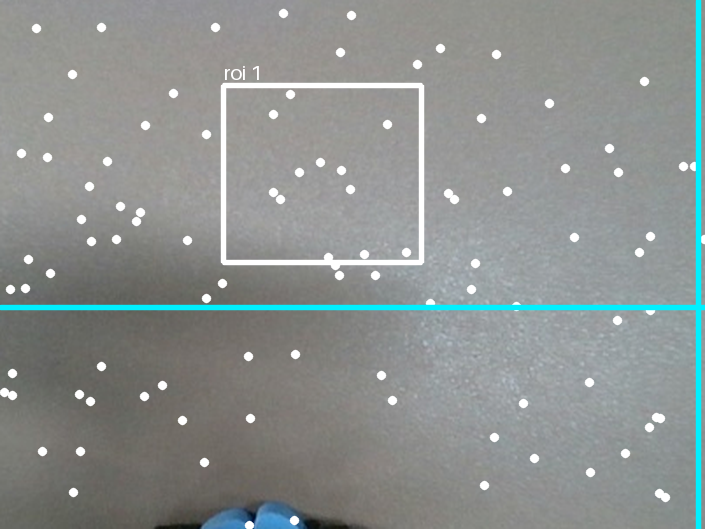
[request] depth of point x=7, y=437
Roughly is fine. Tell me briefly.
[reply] Roughly 15 cm.
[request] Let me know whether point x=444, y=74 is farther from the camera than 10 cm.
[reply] Yep
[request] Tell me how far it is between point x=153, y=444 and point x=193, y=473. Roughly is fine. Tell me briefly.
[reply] It comes to 1 cm.
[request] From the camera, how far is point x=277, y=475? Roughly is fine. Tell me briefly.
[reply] It's about 15 cm away.
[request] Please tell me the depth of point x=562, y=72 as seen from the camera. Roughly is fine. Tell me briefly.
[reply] The camera is 16 cm from point x=562, y=72.
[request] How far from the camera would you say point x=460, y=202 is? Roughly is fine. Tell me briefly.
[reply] Close to 16 cm.
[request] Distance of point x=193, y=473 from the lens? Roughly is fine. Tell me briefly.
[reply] Depth: 15 cm.
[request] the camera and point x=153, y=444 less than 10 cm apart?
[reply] Nope
